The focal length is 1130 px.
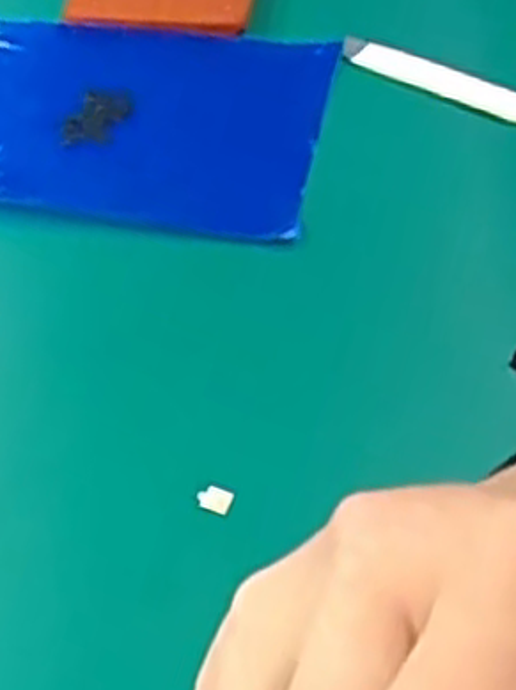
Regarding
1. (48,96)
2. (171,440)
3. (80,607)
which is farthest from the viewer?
(48,96)

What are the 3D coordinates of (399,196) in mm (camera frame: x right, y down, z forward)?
(55, -59, 450)

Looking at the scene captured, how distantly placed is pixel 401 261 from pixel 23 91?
0.651ft

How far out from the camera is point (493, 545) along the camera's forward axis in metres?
0.136

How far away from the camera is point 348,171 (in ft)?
1.502

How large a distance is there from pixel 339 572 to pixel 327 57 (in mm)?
416

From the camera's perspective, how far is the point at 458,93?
50.9 centimetres

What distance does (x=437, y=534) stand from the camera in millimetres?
142

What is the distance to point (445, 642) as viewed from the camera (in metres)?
0.127

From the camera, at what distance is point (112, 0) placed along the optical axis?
1.813 ft

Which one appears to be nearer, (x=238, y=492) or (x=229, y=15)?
(x=238, y=492)

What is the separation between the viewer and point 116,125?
1.647 feet

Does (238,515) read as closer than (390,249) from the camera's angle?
Yes

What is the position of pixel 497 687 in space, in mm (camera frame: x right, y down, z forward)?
(25, 36, 121)

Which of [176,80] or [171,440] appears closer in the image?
[171,440]

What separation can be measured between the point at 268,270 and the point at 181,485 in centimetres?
10.8

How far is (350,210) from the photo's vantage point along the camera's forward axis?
1.443ft

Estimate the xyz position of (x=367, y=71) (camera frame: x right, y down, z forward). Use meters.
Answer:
(0.050, -0.126, 0.523)

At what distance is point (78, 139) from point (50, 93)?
35 mm

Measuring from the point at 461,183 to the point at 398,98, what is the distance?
0.220ft

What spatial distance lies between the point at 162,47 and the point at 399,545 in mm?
435

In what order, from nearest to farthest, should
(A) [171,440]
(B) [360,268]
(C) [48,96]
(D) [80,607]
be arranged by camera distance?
(D) [80,607]
(A) [171,440]
(B) [360,268]
(C) [48,96]

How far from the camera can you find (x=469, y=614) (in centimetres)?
12.9
